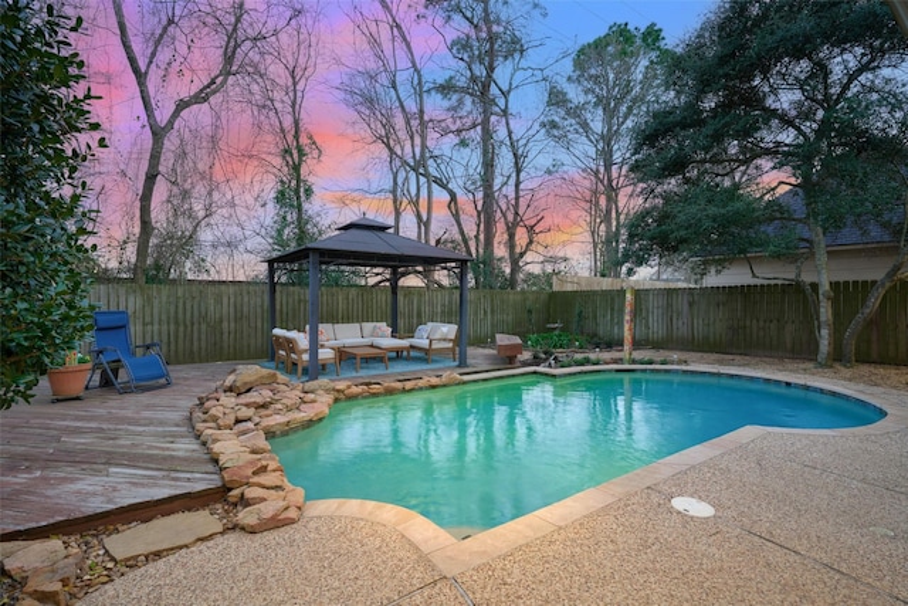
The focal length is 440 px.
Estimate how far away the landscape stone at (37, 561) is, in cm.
214.2
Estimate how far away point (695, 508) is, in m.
2.752
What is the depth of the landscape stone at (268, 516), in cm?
262.3
